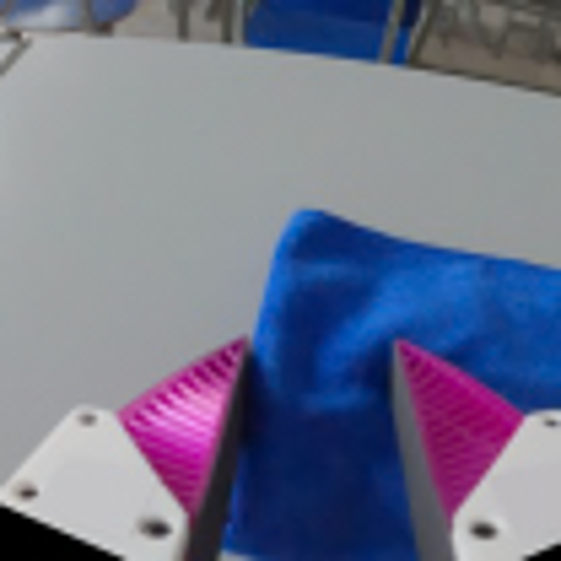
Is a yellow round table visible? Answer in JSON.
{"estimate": false}
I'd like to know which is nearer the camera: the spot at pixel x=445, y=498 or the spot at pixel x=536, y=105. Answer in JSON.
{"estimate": "spot at pixel x=445, y=498"}
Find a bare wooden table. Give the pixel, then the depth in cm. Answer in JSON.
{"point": null, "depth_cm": null}
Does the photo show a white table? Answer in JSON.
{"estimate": true}
